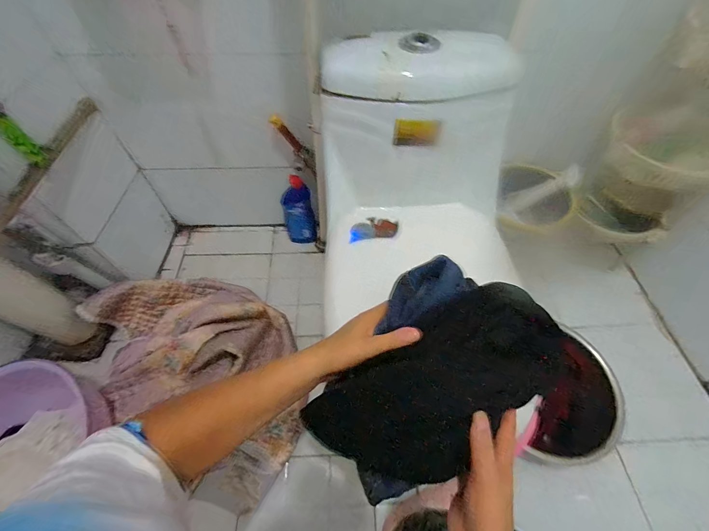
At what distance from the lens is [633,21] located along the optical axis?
64.8 centimetres

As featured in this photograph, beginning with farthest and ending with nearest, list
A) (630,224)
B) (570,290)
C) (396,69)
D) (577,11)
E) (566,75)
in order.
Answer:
1. (570,290)
2. (630,224)
3. (566,75)
4. (577,11)
5. (396,69)

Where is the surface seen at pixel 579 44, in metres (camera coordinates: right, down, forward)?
(0.518, -0.511, 0.712)

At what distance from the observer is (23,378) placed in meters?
0.662

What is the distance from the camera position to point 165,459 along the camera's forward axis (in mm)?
275

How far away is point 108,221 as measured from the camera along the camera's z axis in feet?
2.651

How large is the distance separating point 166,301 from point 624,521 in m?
1.242

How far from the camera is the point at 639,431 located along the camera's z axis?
839 millimetres

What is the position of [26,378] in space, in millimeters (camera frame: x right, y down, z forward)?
(-707, 243, 665)

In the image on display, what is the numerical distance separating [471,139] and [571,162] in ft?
1.431

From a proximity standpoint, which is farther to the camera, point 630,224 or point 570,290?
point 570,290

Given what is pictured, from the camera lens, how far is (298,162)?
2.816 feet

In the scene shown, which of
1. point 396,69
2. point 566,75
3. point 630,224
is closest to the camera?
point 396,69

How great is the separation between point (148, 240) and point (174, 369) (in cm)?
44.1

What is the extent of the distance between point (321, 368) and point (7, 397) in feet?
2.605

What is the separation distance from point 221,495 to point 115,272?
68.0cm

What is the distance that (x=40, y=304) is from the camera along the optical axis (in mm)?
793

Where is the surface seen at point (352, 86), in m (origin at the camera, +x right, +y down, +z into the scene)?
(-0.004, -0.308, 0.531)

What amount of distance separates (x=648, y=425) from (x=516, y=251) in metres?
0.567

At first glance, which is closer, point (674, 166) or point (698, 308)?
point (674, 166)

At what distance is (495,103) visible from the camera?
54.0 cm

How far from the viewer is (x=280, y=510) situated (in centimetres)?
68.4
